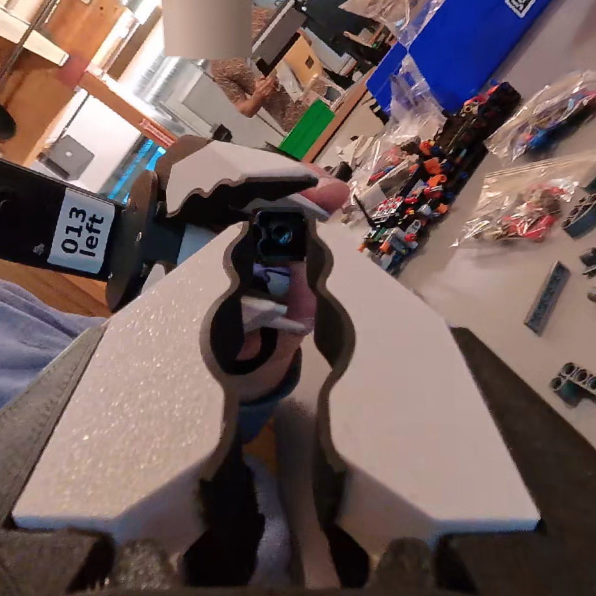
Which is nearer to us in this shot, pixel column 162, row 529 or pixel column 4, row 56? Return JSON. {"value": "pixel column 162, row 529"}
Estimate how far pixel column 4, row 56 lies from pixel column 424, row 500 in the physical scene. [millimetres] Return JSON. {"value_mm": 5876}
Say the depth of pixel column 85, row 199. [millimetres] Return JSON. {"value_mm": 260}
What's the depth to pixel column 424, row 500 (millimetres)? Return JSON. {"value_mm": 67}
